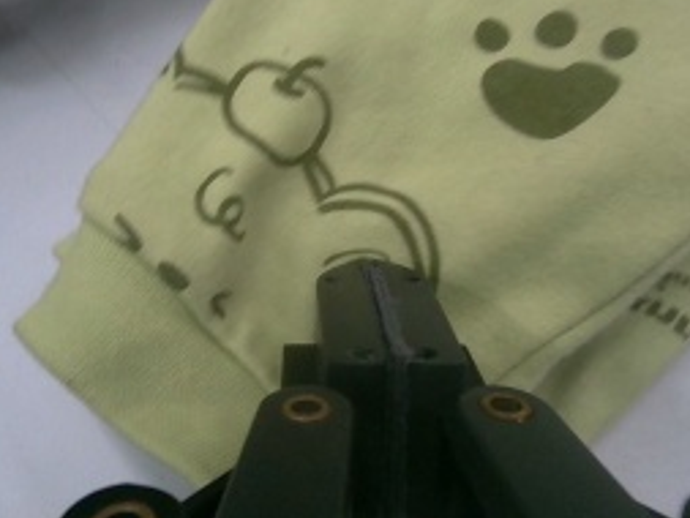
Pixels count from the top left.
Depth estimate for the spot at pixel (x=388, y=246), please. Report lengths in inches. I'd say 3.8 inches.
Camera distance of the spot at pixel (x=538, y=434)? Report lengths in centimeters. I'd say 6.6 centimeters.
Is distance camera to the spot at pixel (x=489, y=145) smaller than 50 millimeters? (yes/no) No.
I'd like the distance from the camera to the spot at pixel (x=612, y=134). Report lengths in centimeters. The spot at pixel (x=612, y=134) sits about 10.5 centimeters away.
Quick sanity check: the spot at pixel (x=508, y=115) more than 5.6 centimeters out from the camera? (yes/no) Yes.
